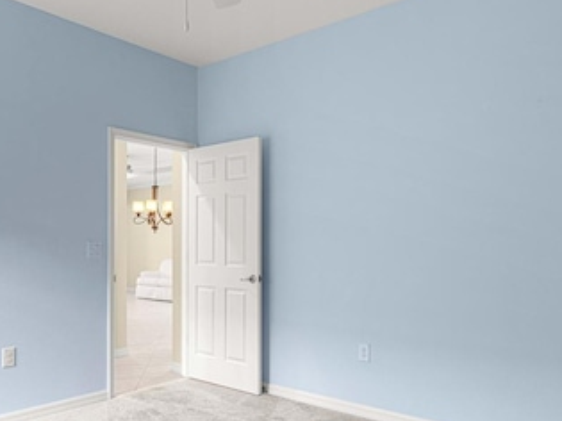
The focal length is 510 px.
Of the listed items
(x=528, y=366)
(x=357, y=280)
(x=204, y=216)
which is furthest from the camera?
(x=204, y=216)

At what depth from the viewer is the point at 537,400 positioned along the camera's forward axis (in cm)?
302

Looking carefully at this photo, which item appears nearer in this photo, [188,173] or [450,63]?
[450,63]

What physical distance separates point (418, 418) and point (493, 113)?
198cm

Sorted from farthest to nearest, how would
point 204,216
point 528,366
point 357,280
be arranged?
point 204,216, point 357,280, point 528,366

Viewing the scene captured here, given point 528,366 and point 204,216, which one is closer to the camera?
point 528,366

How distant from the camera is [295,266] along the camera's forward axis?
4.06 metres

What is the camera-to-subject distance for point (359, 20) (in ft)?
12.7

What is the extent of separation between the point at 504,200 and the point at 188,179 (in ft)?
8.63

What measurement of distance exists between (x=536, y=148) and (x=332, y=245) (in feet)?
4.71

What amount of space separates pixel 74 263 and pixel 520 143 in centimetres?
302

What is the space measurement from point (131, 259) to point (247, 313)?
946 cm

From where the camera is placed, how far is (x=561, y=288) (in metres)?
2.99

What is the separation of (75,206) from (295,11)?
2.12m

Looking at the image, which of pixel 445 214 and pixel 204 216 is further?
pixel 204 216

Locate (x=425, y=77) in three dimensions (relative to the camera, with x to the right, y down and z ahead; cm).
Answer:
(92, -86, 354)

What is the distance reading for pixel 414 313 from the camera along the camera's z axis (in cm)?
347

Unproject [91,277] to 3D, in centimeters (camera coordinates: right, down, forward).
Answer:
(-144, 51, 371)

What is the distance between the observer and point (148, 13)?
364cm

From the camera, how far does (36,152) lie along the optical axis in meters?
3.42

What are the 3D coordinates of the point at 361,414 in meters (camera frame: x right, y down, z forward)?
(0.54, 1.44, 3.62)

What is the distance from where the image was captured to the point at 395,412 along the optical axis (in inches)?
138

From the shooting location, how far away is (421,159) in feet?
11.6
